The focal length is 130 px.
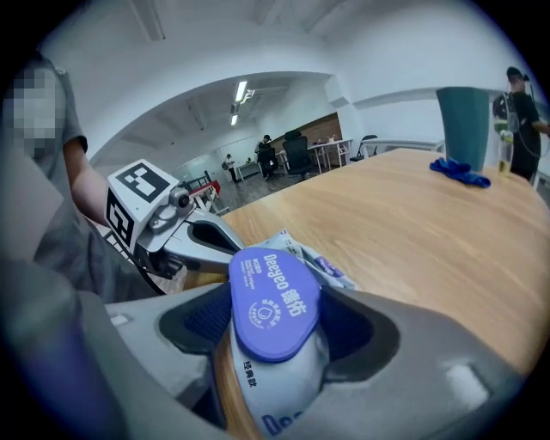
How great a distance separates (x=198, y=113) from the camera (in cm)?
326.0

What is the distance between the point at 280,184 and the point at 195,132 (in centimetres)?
494.9

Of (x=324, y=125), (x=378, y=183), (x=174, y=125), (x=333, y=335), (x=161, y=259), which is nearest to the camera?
(x=333, y=335)

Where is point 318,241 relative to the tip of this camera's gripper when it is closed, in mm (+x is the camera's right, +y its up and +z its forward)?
(67, 24, 78)

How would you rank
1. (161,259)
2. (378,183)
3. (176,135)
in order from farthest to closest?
(176,135) → (378,183) → (161,259)

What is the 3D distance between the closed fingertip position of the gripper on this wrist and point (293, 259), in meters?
0.028

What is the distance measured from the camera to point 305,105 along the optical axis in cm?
277.7

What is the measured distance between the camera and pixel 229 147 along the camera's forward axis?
210.92 inches

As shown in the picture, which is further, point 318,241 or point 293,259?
point 318,241

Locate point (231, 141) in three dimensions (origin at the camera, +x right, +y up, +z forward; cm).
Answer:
(-216.6, 374.9, 530.7)

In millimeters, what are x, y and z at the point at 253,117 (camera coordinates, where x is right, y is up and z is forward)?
(-1170, 5088, 5271)

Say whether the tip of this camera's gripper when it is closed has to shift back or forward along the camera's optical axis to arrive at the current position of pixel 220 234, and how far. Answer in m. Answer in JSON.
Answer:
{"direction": "forward", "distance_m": 0.068}

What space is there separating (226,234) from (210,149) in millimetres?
6599

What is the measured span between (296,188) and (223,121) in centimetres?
684.4

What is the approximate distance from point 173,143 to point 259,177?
4251 mm

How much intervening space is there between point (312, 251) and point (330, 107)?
3.596 metres

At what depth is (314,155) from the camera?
3382mm

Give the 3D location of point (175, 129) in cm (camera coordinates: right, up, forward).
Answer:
(-416.6, 376.0, 379.2)

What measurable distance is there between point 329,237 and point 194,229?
0.193 m

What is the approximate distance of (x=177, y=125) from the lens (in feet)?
11.717

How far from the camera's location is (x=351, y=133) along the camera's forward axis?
2.172 meters

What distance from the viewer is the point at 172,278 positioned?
16.4 cm

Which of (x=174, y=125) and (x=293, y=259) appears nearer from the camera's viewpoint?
(x=293, y=259)

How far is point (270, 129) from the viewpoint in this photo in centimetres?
484.3

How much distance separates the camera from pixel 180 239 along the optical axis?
132 millimetres

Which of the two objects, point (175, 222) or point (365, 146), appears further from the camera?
point (365, 146)

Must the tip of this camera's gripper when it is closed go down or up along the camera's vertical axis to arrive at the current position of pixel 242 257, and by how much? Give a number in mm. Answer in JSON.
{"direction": "up", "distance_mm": 21}
